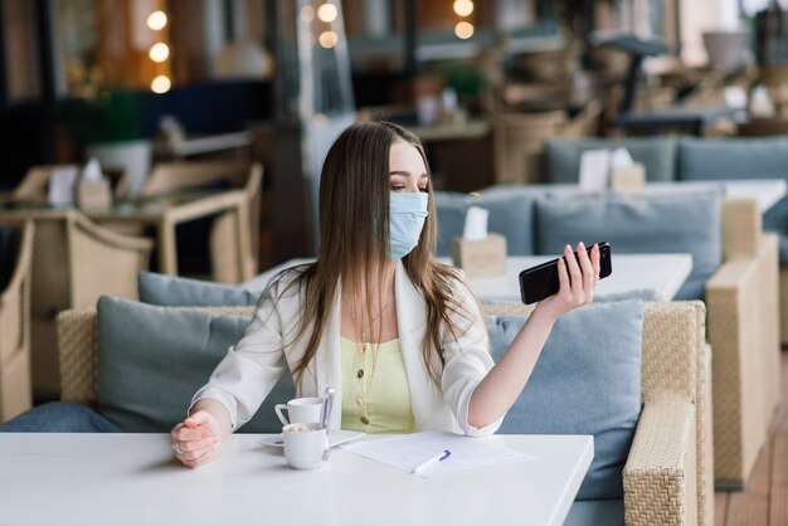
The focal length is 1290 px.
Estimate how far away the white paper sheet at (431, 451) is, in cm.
193.7
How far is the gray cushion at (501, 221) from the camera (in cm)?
438.7
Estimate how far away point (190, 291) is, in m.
3.000
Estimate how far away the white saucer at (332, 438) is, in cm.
202.9
